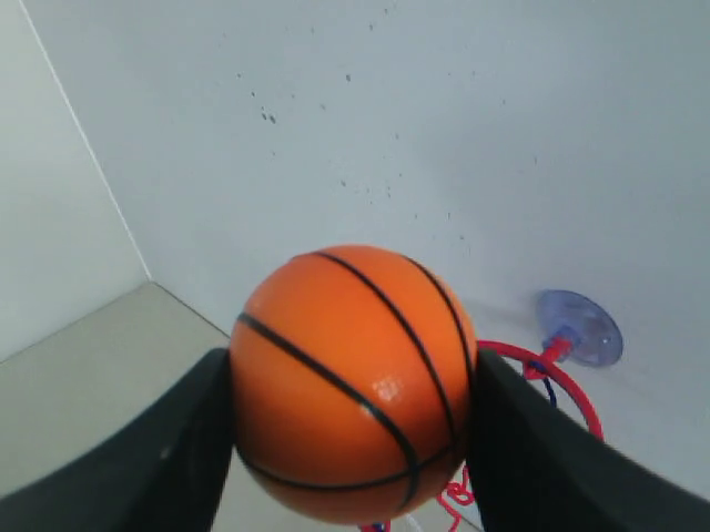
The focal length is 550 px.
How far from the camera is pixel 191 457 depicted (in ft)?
0.279

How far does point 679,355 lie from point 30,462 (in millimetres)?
641

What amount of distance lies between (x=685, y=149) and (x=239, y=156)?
0.325 m

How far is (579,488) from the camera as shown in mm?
71

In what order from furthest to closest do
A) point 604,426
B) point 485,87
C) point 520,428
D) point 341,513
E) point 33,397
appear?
point 33,397 → point 604,426 → point 485,87 → point 520,428 → point 341,513

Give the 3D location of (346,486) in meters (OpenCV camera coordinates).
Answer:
(-0.001, 0.030, 0.069)

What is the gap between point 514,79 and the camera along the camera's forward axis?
0.223 meters

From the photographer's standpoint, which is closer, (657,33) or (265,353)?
(265,353)

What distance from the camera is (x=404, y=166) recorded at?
11.64 inches

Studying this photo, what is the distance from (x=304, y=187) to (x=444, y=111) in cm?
15.1

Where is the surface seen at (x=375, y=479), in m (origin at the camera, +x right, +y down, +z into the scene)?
(0.003, 0.031, 0.072)

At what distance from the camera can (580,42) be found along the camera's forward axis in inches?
7.77

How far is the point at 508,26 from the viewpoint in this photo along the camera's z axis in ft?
0.705

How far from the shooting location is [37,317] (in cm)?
79.5

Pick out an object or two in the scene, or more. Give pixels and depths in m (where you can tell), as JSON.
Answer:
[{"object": "hoop", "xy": [558, 378]}, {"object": "orange ball", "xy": [348, 381], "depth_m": 0.097}]

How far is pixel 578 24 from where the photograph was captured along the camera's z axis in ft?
0.640

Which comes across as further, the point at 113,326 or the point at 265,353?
the point at 113,326

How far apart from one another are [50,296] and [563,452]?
2.822 ft
